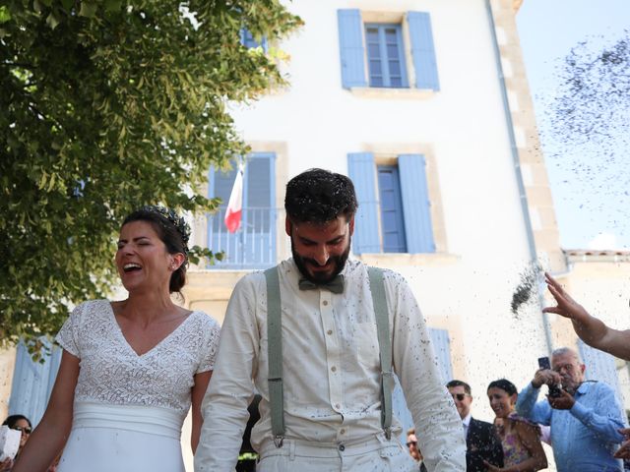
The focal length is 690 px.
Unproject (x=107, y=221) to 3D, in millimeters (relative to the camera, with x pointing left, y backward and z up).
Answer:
(1936, -6449, 133)

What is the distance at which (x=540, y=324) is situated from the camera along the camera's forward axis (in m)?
10.7

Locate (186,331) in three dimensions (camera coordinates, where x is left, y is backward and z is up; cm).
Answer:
(55, -295, -41)

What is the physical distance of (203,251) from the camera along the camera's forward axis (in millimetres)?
6828

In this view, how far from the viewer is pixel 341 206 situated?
92.1 inches

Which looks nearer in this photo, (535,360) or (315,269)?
(315,269)

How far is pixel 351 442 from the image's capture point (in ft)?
7.13

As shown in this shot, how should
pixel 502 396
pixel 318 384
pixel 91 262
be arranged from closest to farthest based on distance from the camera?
1. pixel 318 384
2. pixel 502 396
3. pixel 91 262

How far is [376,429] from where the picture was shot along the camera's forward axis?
2.21m

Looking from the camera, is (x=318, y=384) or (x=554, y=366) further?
(x=554, y=366)

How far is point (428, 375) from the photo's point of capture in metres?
2.32

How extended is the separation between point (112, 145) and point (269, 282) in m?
4.11

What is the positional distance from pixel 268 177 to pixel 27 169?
21.9 feet

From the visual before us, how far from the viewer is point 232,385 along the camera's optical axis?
2.29 metres

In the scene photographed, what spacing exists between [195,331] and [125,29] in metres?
3.49

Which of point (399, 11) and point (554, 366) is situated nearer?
point (554, 366)

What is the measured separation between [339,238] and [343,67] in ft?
35.5

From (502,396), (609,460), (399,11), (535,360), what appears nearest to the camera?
(609,460)

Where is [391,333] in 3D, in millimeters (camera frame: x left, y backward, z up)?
(-263, -2381, -338)

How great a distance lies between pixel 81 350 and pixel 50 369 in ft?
26.7

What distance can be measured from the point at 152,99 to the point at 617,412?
14.9 feet

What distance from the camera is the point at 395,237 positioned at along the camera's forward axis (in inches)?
464

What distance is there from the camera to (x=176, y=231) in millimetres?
3217
